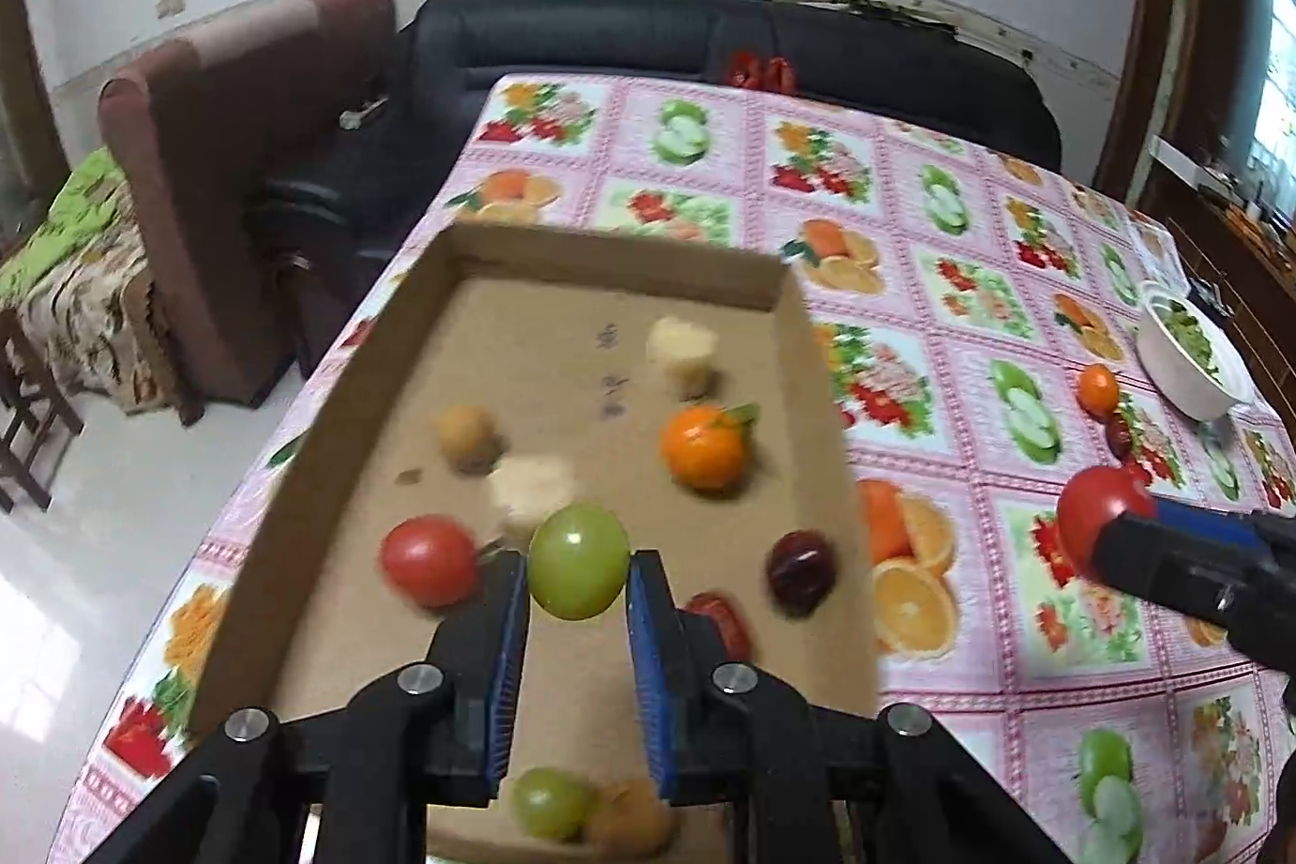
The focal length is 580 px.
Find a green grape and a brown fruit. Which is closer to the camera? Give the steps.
Green grape: pixel (579, 561), depth ≈ 11.3 cm
Brown fruit: pixel (469, 436), depth ≈ 23.4 cm
Compare the depths: 11.3 < 23.4
Closer to the camera: green grape
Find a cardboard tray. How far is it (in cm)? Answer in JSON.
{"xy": [614, 263], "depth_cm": 32.8}
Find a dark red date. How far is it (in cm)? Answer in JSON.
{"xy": [802, 572], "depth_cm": 19.0}
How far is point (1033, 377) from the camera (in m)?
0.299
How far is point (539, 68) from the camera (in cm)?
130.7
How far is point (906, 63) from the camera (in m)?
1.095
